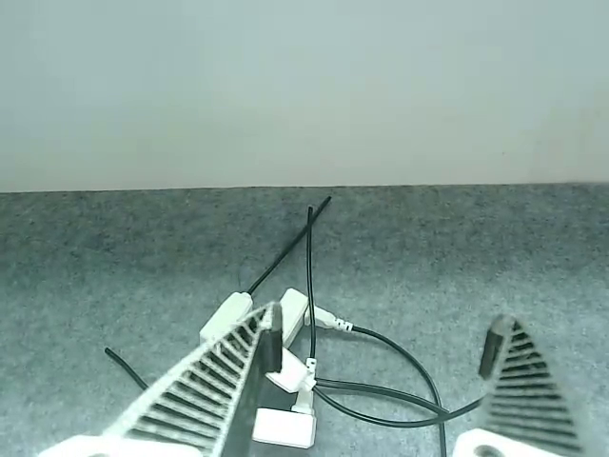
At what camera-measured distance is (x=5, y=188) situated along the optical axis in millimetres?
440

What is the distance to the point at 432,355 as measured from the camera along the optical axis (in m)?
0.343

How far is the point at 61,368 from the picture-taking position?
34.2cm

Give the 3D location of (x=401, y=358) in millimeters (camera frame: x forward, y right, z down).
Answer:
(342, 68, 103)

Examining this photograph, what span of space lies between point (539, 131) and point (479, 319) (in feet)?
0.570

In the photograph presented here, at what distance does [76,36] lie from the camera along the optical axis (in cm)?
30.0

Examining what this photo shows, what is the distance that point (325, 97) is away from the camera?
349 millimetres

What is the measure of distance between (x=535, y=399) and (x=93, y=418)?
334 millimetres

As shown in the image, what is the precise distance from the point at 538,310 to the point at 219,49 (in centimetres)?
32.8

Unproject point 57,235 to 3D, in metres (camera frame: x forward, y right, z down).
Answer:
(0.408, -0.245, 0.006)

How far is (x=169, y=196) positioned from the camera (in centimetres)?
42.9

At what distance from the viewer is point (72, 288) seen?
1.243ft

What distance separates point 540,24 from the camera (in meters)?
0.296

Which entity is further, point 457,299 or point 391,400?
point 457,299

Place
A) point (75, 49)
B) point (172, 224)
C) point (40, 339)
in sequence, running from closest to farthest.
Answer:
point (75, 49) → point (40, 339) → point (172, 224)

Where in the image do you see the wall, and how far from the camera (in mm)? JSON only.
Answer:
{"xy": [305, 86], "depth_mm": 339}

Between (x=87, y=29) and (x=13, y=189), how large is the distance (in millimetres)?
233

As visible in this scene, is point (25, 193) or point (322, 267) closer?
point (322, 267)
